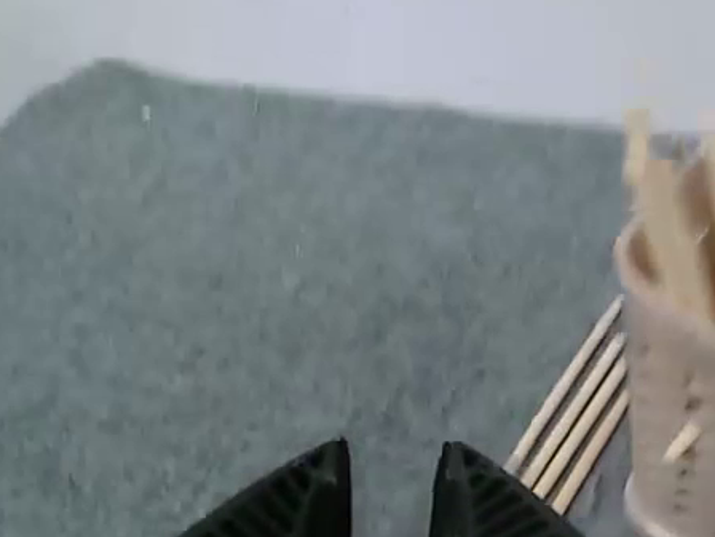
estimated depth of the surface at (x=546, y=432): 12.4 inches
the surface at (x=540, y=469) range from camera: 12.0 inches
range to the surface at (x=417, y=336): 14.6 inches
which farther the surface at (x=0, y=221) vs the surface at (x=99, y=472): the surface at (x=0, y=221)
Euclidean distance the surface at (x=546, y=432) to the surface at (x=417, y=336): 3.4 inches
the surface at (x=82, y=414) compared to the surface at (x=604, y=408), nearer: the surface at (x=604, y=408)
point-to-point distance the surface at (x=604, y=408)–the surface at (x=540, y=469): 1.6 inches
